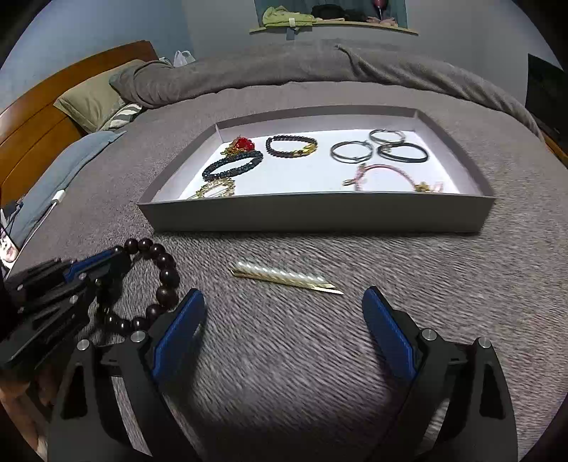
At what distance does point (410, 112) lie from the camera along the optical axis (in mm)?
219

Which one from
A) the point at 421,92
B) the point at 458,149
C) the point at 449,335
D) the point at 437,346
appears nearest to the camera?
the point at 437,346

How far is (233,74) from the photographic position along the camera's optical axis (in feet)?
1.941

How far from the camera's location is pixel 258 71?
1.854 ft

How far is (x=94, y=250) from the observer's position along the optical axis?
187 mm

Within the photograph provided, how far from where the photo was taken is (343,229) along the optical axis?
0.140 meters

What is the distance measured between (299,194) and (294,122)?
0.622ft

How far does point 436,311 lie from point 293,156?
20.0 cm

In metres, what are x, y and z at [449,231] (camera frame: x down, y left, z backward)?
(-0.001, -0.120, -0.123)

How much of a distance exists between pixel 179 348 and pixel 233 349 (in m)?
0.035

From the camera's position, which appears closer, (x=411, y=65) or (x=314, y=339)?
(x=314, y=339)

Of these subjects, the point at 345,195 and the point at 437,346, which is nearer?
the point at 437,346

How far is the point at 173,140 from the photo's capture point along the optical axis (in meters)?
0.364

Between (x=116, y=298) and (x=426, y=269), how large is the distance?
227mm

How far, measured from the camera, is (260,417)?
0.074 meters

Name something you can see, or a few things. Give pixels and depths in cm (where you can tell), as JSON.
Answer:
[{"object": "wooden headboard", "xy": [32, 132]}, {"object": "tray", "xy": [312, 213], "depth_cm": 13.5}, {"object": "bracelet", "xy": [163, 270]}]

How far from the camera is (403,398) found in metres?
0.066

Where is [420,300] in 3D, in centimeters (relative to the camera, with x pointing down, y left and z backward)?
(3.8, -7.7, -10.0)
